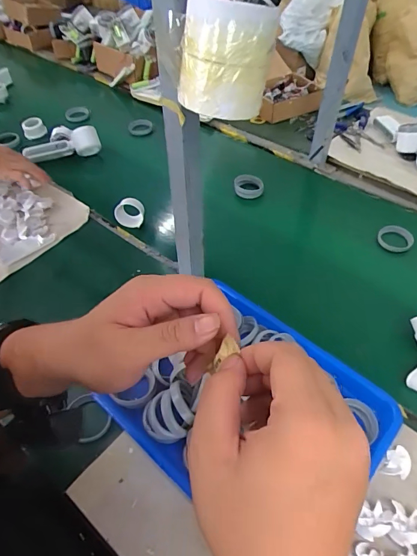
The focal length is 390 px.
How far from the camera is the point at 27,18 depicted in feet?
5.071

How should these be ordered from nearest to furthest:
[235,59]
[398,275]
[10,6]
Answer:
[235,59]
[398,275]
[10,6]

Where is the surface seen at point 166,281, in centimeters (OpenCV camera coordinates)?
(-2.9, 0.2, 26.3)

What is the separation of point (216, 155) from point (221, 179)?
4.15 inches

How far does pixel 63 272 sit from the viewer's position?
2.227 feet

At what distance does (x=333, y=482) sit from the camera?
16.8 centimetres

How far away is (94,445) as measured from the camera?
485mm

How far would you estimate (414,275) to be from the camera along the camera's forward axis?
2.253 feet

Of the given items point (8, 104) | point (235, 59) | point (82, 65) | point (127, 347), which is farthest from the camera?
point (82, 65)

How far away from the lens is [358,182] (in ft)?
2.782

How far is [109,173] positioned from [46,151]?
155mm

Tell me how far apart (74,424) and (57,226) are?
0.537m

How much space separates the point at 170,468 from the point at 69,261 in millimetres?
411

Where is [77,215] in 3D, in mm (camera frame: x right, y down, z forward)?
(-271, -130, 799)

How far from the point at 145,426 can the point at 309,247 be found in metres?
0.459

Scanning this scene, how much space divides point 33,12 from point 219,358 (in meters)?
1.832

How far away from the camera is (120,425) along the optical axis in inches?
19.07

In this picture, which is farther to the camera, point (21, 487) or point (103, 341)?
point (21, 487)

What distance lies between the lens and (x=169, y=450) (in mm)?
471

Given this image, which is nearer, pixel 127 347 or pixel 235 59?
pixel 127 347

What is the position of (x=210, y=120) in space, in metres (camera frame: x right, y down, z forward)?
(0.006, -0.422, 1.032)

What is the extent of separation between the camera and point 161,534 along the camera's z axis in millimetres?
416

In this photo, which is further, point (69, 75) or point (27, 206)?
point (69, 75)
